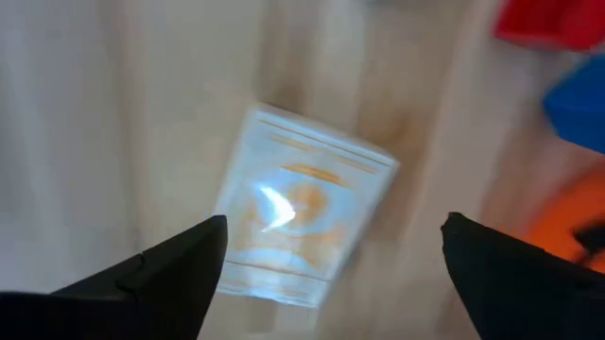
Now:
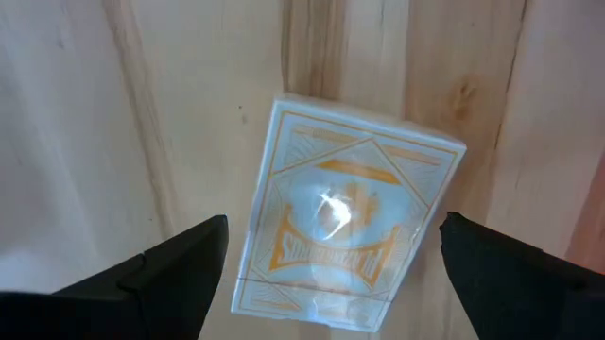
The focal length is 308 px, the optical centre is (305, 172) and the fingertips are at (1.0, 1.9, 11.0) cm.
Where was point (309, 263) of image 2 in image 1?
[264, 247]
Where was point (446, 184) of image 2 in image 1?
[380, 189]
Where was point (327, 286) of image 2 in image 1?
[277, 267]
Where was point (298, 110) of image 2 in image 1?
[269, 120]
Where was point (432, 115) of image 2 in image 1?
[375, 135]
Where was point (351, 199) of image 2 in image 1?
[305, 195]
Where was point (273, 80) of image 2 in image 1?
[251, 91]
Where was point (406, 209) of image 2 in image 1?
[348, 206]
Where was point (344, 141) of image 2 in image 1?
[304, 148]
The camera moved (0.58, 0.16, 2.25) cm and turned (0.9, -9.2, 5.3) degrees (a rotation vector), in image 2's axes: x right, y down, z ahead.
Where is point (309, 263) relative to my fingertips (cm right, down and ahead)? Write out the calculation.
Same point in image 1: (264, 247)
Lens distortion: small, but the parallax is too slight for a reliable depth
Depth ≈ 11.8 cm
Right of the camera = (x − centre x) × depth ÷ focal length = (309 − 305) × 11.8 ÷ 308 = 0.2 cm
Down from the camera = (y − centre y) × depth ÷ focal length = (263 − 172) × 11.8 ÷ 308 = 3.5 cm
Offset = (right, down, depth) − fingertips = (0.2, 3.5, 11.8) − (1.0, 1.9, 11.0) = (-0.8, 1.6, 0.8) cm
Is that point where the fingertips would close? maybe
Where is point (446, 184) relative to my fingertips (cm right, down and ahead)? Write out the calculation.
Same point in image 1: (380, 189)
Lens distortion: small
With the camera's turn undone = (380, 189) rotated by (-0.9, 9.2, -5.3) degrees = (437, 185)
Parallax in x = 437 − 446 = -9 px, too small to triangulate
Depth ≈ 10.6 cm
Right of the camera = (x − centre x) × depth ÷ focal length = (446 − 305) × 10.6 ÷ 308 = 4.9 cm
Down from the camera = (y − centre y) × depth ÷ focal length = (184 − 172) × 10.6 ÷ 308 = 0.4 cm
Offset = (right, down, depth) − fingertips = (4.9, 0.4, 10.6) − (1.0, 1.9, 11.0) = (3.9, -1.5, -0.4) cm
Is that point where the fingertips would close? maybe
